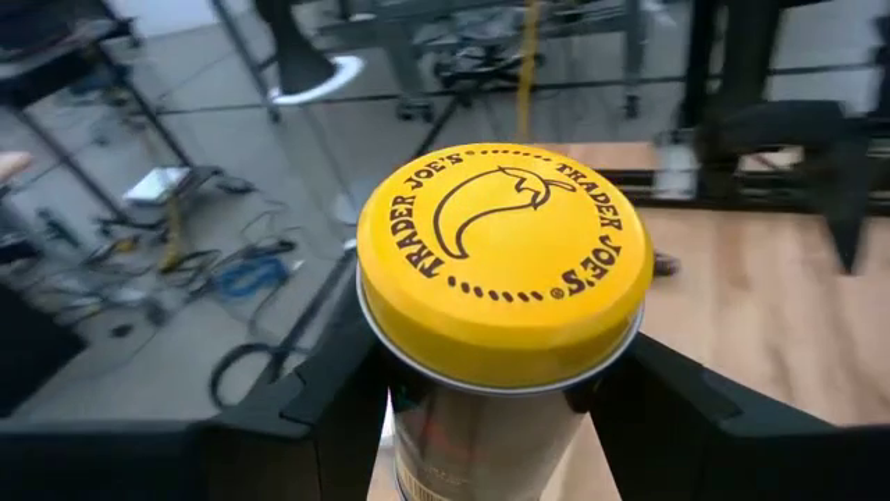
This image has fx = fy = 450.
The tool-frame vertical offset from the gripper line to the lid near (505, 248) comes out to 1.3 inches up.
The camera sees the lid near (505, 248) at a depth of 2.7 inches.
